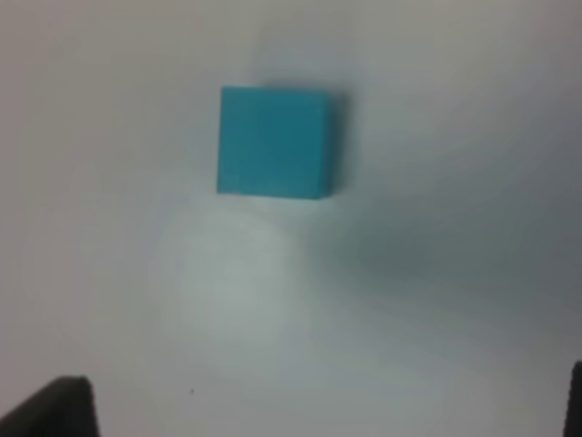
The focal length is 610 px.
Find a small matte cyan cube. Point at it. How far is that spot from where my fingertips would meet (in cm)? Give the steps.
Where the fingertips would meet: at (319, 396), depth ≈ 12.0 cm
Small matte cyan cube: at (276, 140), depth ≈ 22.8 cm
Forward = object depth − fingertip depth = 22.8 − 12.0 = 10.8 cm
Right of the fingertips ≈ -1.4 cm
Down from the fingertips ≈ -6.8 cm
Distance = √(forward² + right² + down²) = √(10.8² + (-1.4)² + (-6.8)²) = 12.8 cm
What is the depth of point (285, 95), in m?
0.23
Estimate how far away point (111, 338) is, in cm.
27.5
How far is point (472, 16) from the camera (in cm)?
25.2
